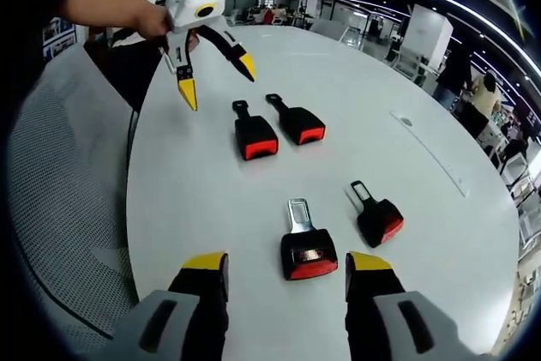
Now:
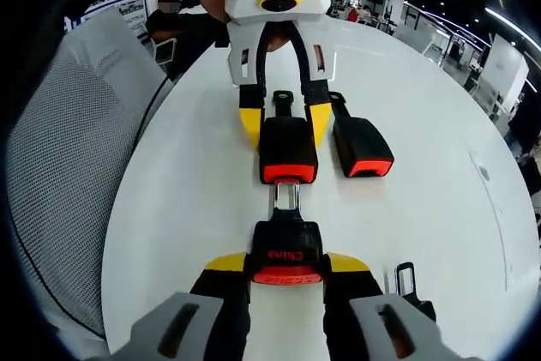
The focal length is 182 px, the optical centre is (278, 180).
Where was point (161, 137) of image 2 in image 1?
[151, 154]
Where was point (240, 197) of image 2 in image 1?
[234, 173]
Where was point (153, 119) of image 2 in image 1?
[136, 143]
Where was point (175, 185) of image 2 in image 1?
[182, 181]
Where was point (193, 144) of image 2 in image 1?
[183, 151]
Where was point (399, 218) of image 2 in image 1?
[341, 160]
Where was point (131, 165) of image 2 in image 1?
[132, 181]
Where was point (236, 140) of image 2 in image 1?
[215, 141]
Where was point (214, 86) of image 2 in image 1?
[178, 107]
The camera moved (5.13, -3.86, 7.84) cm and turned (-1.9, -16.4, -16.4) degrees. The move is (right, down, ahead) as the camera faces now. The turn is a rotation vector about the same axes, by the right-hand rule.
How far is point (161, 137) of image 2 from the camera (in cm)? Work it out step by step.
Same point in image 1: (151, 154)
Lens distortion: too large to triangulate
Estimated depth ≈ 20.8 cm
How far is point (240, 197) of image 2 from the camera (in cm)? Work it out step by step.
Same point in image 1: (234, 173)
Lens distortion: small
With the camera's turn undone = (234, 173) rotated by (1.9, 16.4, 16.4) degrees = (291, 163)
Disparity in x = 291 - 240 = 51 px
Pixels from centre = 291 - 278 = 13 px
Depth = (focal length * move right - pixels from centre * move ahead) / disparity = (182 * 5.13 - 13 * 7.84) / 51 = (933.66 - 101.92) / 51 = 831.74 / 51 = 16.3 cm
